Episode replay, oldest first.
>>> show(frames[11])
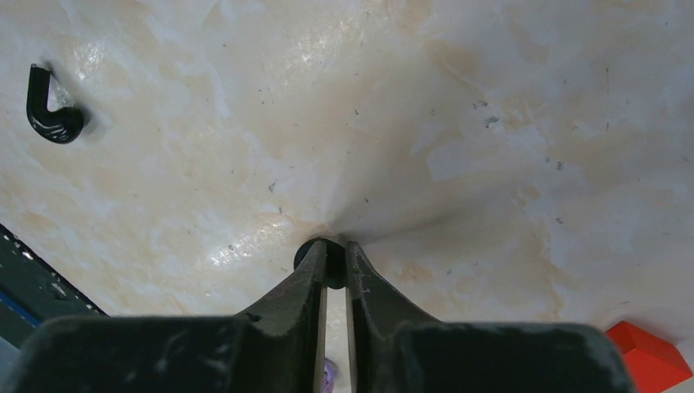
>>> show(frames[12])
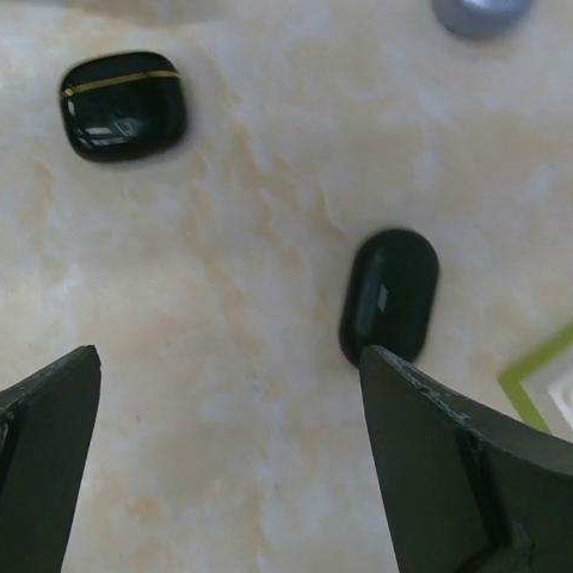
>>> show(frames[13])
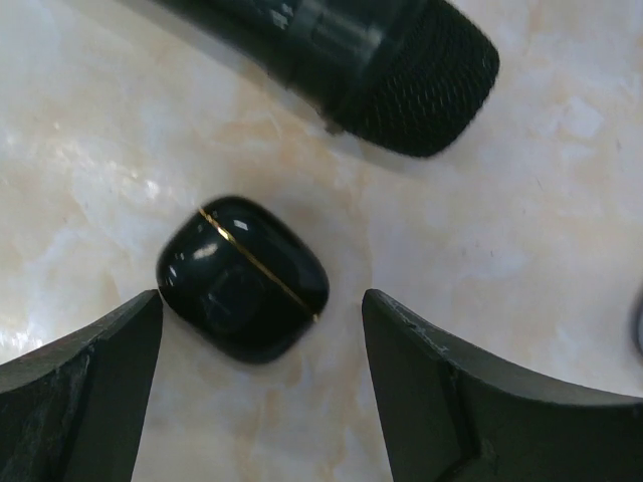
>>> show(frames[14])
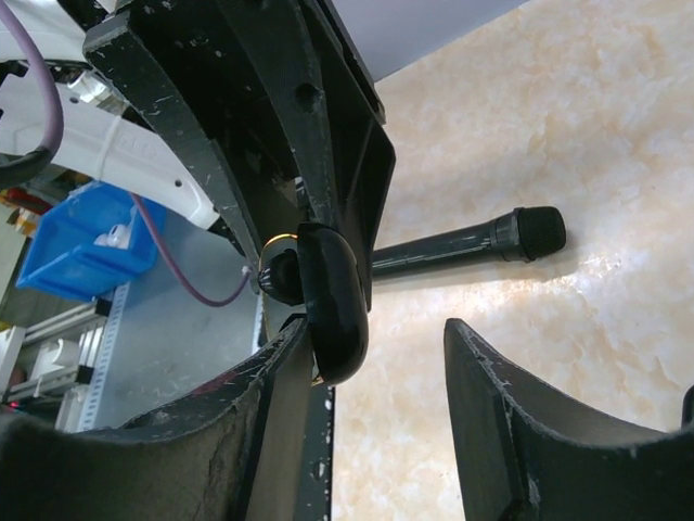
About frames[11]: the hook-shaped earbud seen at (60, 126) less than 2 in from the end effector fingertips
no

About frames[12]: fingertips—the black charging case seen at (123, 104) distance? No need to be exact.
The fingertips are 5 in from the black charging case seen at (123, 104).

